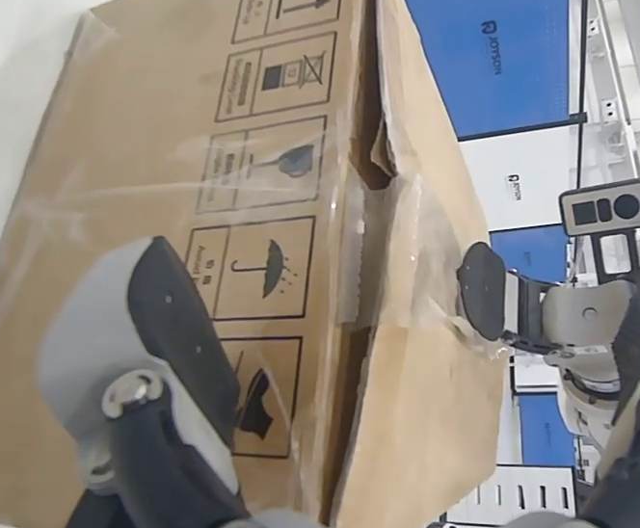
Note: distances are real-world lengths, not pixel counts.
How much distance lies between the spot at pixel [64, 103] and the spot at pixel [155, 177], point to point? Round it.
8cm
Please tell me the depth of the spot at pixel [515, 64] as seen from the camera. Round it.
244cm
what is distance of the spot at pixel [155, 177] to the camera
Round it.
19cm
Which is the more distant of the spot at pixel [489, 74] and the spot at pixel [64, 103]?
the spot at pixel [489, 74]
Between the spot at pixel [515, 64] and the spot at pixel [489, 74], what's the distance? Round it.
16cm
